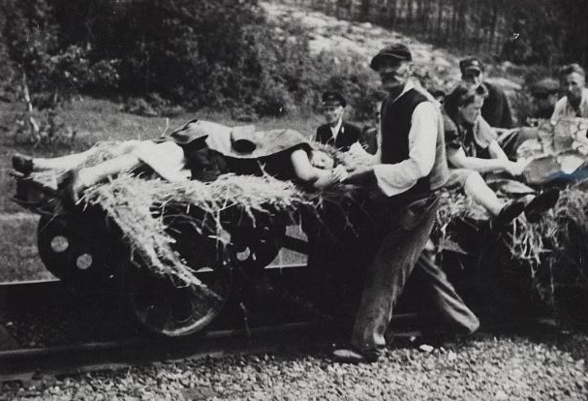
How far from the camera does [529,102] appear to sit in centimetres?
1030

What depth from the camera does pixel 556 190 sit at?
4.03m

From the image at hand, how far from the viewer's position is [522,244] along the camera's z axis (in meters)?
4.59

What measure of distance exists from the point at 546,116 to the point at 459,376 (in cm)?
301

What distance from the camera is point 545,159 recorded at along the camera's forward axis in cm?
470

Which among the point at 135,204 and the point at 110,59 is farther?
the point at 110,59

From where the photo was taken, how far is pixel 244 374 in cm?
400

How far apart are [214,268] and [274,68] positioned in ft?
19.2

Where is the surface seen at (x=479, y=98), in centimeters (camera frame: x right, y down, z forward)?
(151, -83, 501)

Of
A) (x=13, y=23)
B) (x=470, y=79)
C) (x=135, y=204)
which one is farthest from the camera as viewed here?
(x=13, y=23)

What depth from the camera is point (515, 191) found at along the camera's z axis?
4.52 meters

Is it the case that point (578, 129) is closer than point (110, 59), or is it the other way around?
point (578, 129)

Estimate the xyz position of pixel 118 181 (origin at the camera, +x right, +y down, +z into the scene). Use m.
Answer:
(-1.06, -0.11, 3.73)

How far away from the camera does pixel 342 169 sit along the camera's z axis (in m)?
4.07

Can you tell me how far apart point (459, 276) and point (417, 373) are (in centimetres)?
129

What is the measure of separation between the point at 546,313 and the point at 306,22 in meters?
5.85

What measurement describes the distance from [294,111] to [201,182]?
5651mm

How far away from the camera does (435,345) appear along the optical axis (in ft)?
15.2

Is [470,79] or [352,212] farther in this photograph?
[470,79]

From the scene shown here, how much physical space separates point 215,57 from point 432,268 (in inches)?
220

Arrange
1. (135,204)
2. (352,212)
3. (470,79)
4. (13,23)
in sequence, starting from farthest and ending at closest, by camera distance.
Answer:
(13,23), (470,79), (352,212), (135,204)

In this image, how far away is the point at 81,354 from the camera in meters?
3.83

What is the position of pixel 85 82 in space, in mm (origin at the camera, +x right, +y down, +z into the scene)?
(-2708, -1530, 8007)
